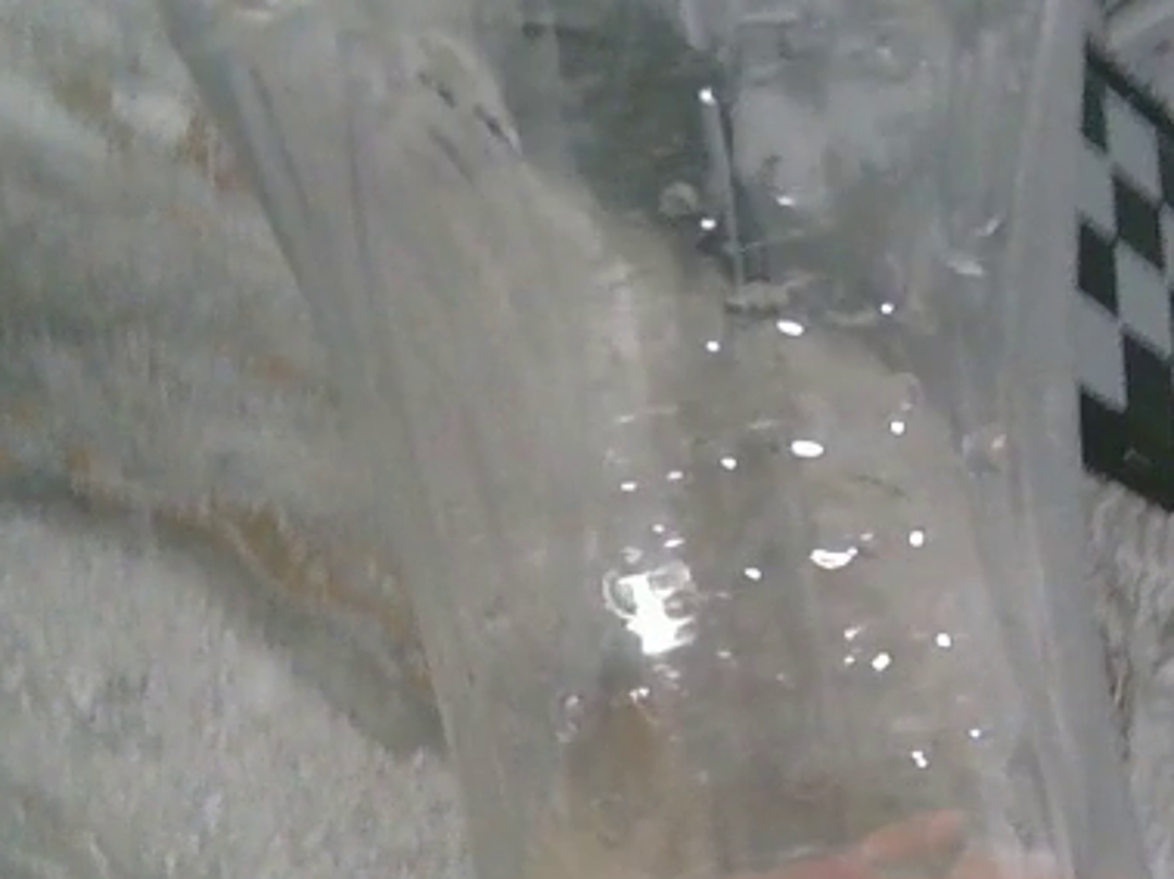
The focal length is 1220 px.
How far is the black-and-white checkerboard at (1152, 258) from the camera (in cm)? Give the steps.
True size ≈ 19.0 cm
Endpoints: (1141, 88), (1169, 503)
Size in pixels = √((1169 − 1141)² + (503 − 88)²) = 416 px
Depth = focal length × true size ÷ size in pixels = 1220 × 19.0 ÷ 416 = 55.7 cm
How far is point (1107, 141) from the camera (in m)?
0.52
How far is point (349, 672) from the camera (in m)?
0.28
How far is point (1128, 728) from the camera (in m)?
0.49
